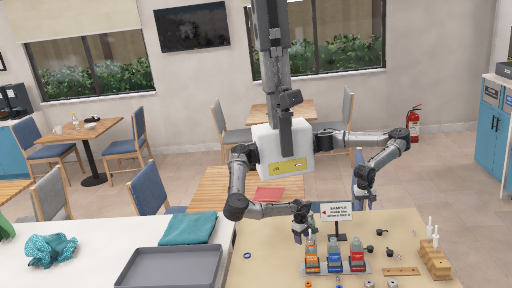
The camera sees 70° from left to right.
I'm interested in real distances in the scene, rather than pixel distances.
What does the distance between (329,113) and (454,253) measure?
106.10 inches

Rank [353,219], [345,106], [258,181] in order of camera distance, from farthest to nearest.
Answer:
[345,106] → [258,181] → [353,219]

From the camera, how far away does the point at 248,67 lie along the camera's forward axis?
16.432ft

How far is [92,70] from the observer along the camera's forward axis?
5.261m

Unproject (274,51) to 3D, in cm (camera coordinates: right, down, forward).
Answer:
(8.8, -44.0, 173.7)

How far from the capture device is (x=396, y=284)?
158.9cm

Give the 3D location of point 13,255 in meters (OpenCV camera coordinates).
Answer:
(-1.394, 0.641, 2.098)

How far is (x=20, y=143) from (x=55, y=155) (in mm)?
459

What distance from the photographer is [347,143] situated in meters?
1.910

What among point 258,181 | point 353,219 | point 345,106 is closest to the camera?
point 353,219

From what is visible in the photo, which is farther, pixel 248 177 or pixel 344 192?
pixel 344 192

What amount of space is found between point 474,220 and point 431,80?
90.64 inches

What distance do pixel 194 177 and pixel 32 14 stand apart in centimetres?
312.6

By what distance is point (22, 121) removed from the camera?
4776mm

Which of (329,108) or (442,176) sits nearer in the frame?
(442,176)

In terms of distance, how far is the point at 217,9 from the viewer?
4.693 m

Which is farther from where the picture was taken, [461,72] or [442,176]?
[461,72]

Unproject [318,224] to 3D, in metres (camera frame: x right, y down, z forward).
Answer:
(0.362, 0.466, 2.113)

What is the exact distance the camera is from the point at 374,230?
1999 mm

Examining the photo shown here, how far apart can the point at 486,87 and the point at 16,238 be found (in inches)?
170.58

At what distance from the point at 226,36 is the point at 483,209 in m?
3.506

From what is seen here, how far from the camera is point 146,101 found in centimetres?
531.7

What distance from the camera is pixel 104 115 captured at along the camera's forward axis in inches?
214.81
